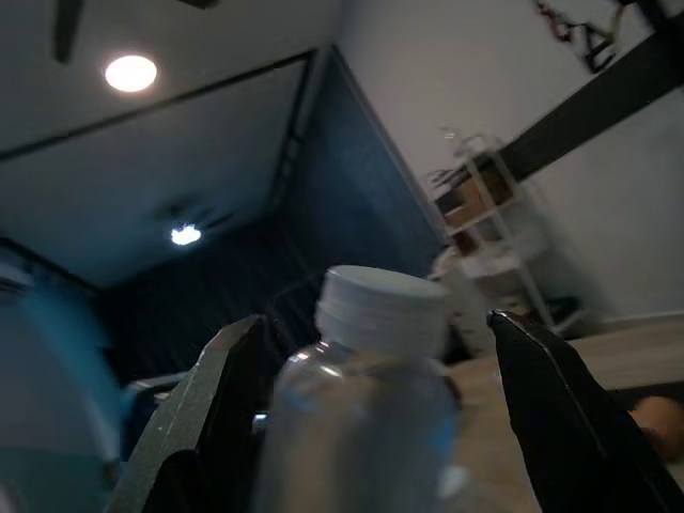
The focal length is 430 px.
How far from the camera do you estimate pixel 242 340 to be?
0.290ft

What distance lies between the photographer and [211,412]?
0.233 feet

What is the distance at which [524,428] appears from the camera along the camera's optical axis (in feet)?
0.30

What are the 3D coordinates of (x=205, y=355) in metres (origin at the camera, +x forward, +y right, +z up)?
(0.084, -0.026, -0.020)

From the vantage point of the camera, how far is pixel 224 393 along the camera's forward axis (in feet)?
0.25

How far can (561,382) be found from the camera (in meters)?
0.08

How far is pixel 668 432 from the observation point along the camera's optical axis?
0.39m

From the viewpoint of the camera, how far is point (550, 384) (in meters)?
0.08

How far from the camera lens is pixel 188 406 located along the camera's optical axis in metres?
0.07

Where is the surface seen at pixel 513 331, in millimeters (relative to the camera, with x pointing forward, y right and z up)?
(97, 39, -18)

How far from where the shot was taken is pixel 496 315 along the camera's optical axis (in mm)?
110

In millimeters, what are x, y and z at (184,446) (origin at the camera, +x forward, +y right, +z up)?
(65, -24, -30)
